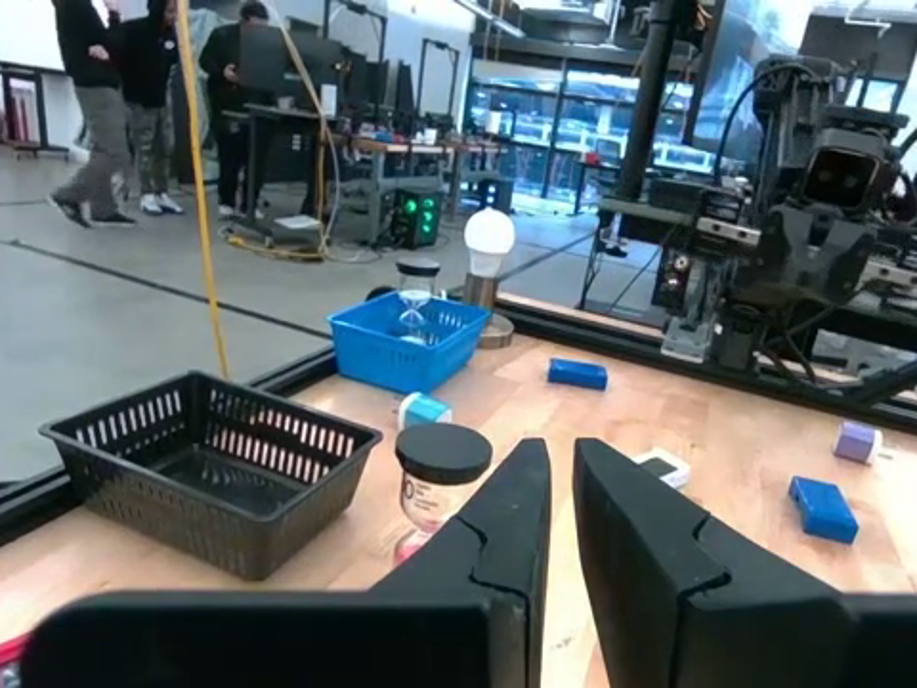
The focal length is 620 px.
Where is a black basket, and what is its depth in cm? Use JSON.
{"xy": [218, 467], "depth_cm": 41.2}
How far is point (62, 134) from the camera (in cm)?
488.8
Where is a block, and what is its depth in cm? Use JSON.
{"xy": [826, 515], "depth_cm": 44.3}
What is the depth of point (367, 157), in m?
4.02
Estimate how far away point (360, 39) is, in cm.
372.0
